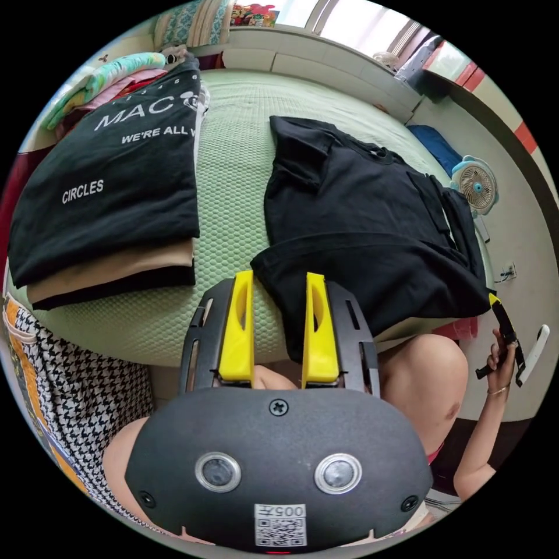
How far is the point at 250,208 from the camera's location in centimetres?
21.6

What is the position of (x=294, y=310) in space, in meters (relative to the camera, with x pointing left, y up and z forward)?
(-0.016, -0.032, 0.194)

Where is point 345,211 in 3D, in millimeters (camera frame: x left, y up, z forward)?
(-107, 120, 245)

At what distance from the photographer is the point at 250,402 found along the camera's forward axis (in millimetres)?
47

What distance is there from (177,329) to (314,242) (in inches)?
8.19

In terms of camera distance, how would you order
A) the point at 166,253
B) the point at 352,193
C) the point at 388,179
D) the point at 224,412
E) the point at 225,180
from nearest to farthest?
the point at 224,412 < the point at 166,253 < the point at 225,180 < the point at 352,193 < the point at 388,179

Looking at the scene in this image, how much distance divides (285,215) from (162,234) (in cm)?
15.8

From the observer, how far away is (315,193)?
0.783 ft

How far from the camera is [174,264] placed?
0.14 m

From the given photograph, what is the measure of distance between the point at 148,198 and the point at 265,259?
154 millimetres

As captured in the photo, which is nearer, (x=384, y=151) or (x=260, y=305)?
(x=260, y=305)

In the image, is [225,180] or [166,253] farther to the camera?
[225,180]

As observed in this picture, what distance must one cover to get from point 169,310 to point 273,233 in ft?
0.54

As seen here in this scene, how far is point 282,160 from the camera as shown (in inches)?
8.97

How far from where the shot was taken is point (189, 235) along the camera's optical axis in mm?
148

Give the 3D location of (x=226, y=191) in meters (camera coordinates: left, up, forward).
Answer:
(0.081, 0.134, 0.210)

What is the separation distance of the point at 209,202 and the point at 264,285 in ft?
0.46

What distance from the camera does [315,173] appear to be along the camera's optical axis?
24.3cm

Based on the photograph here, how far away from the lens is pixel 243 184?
0.22 meters

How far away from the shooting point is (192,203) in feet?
0.49

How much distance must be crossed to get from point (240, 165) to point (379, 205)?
27.2 cm

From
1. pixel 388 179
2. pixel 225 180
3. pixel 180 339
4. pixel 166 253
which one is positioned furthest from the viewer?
pixel 388 179
